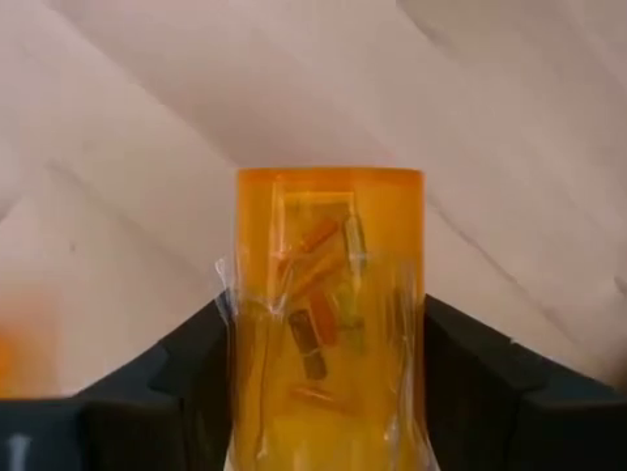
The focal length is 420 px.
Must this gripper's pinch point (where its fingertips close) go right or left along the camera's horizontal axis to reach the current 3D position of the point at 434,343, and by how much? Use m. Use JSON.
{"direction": "right", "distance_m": 0.020}

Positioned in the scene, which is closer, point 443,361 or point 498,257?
point 443,361

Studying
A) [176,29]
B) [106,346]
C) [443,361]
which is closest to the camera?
[443,361]

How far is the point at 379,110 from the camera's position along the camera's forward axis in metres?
0.178

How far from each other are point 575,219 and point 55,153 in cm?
23.0

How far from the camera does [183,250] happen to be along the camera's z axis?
18.0 centimetres

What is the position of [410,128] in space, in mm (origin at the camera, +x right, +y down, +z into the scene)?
(41, -45, 182)

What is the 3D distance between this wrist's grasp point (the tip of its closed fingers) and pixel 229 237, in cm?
8.5

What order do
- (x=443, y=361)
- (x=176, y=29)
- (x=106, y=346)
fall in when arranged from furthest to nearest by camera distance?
(x=106, y=346), (x=176, y=29), (x=443, y=361)

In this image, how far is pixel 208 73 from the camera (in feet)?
0.545

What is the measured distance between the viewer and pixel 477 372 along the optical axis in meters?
0.071

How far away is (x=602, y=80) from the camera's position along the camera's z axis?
188 mm

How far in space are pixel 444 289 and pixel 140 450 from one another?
0.174 m

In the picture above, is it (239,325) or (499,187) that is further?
(499,187)

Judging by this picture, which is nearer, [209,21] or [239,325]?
[239,325]

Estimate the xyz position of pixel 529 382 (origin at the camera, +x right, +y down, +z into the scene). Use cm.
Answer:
(3.1, 2.1, 6.2)

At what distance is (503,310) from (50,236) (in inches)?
8.18

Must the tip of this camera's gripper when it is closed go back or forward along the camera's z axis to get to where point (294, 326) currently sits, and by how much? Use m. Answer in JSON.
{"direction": "back", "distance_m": 0.023}

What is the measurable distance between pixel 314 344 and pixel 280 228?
2.5 centimetres

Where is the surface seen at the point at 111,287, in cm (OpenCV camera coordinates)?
(-8.8, 2.3, 17.9)

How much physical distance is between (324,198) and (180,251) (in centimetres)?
10.9

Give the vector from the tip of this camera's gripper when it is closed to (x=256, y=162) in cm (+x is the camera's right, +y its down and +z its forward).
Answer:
(-2.8, -4.9, 6.7)

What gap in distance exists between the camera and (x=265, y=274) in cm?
8.9

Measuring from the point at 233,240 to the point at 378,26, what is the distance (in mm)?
106

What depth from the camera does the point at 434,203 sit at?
0.190 meters

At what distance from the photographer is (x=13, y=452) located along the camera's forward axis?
0.034m

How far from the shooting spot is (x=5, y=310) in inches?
6.91
